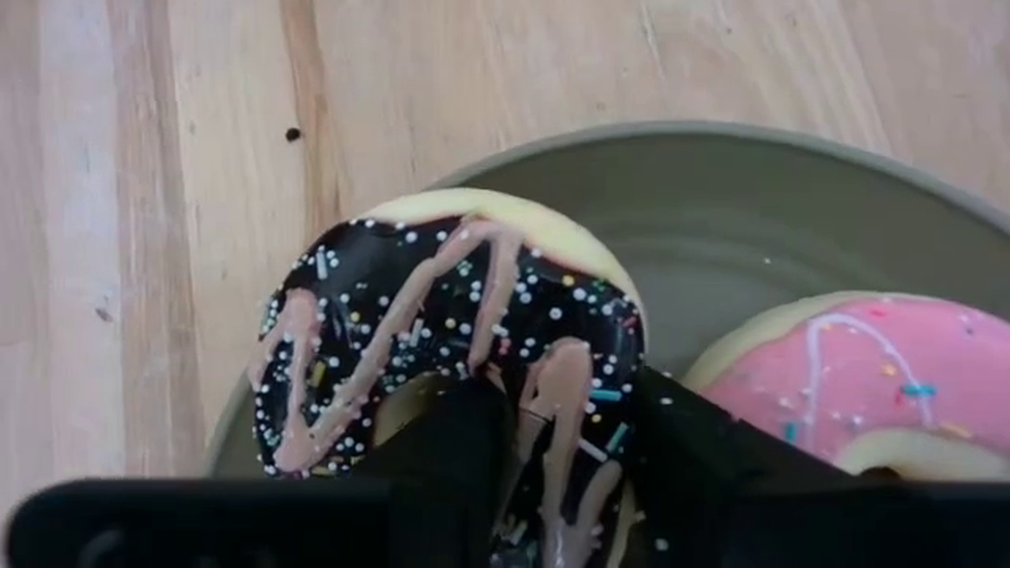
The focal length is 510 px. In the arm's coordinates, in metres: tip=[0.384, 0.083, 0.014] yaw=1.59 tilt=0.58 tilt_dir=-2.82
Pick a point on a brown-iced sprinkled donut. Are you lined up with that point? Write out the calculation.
Brown-iced sprinkled donut: pixel (426, 316)
Going straight down, the gripper lands at: (557, 373)
Offset right in the image ≈ -0.019 m
Offset up in the image ≈ 0.008 m
Image right, in the arm's axes = (cos(yaw), sin(yaw)) = (cos(1.59), sin(1.59)) = (-0.019, 1.000)
Image up, in the arm's axes = (-sin(yaw), cos(yaw)) = (-1.000, -0.019)
Move = offset right × image right + offset up × image up = -0.019 × (-0.019, 1.000) + 0.008 × (-1.000, -0.019) = (-0.008, -0.019) m
New position = tip + move = (0.384, 0.083) + (-0.008, -0.019) = (0.376, 0.064) m
Distance to move = √((-0.008)² + (-0.019)²) = 0.021 m
Lined up (within 0.02 m)? 0.021 ≥ 0.02, so no
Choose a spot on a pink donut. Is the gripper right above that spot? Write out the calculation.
Pink donut: pixel (835, 379)
Going straight down, the gripper lands at: (557, 373)
Offset right in the image ≈ 0.042 m
Offset up in the image ≈ -0.002 m
Image right, in the arm's axes = (cos(yaw), sin(yaw)) = (cos(1.59), sin(1.59)) = (-0.019, 1.000)
Image up, in the arm's axes = (-sin(yaw), cos(yaw)) = (-1.000, -0.019)
Move = offset right × image right + offset up × image up = 0.042 × (-0.019, 1.000) + (-0.002) × (-1.000, -0.019) = (0.001, 0.042) m
New position = tip + move = (0.384, 0.083) + (0.001, 0.042) = (0.385, 0.125) m
Distance to move = √(0.001² + 0.042²) = 0.042 m
Lined up (within 0.02 m)? 0.042 ≥ 0.02, so no
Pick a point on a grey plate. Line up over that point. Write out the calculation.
Grey plate: pixel (742, 221)
Going straight down, the gripper lands at: (557, 373)
Offset right in the image ≈ 0.041 m
Offset up in the image ≈ 0.032 m
Image right, in the arm's axes = (cos(yaw), sin(yaw)) = (cos(1.59), sin(1.59)) = (-0.019, 1.000)
Image up, in the arm's axes = (-sin(yaw), cos(yaw)) = (-1.000, -0.019)
Move = offset right × image right + offset up × image up = 0.041 × (-0.019, 1.000) + 0.032 × (-1.000, -0.019) = (-0.033, 0.040) m
New position = tip + move = (0.384, 0.083) + (-0.033, 0.040) = (0.351, 0.123) m
Distance to move = √((-0.033)² + 0.040²) = 0.052 m
Already lined up (within 0.02 m)? 0.052 ≥ 0.02, so no
